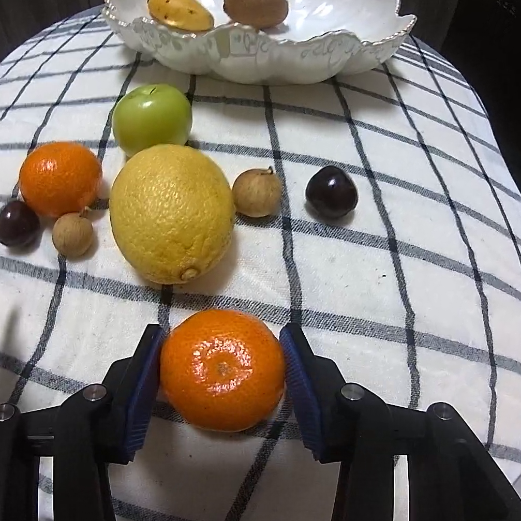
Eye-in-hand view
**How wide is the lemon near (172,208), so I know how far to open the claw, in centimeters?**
~5.1 centimeters.

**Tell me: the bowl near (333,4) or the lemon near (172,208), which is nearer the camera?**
The lemon.

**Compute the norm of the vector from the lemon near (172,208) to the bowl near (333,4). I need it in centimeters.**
~34.1 centimeters.

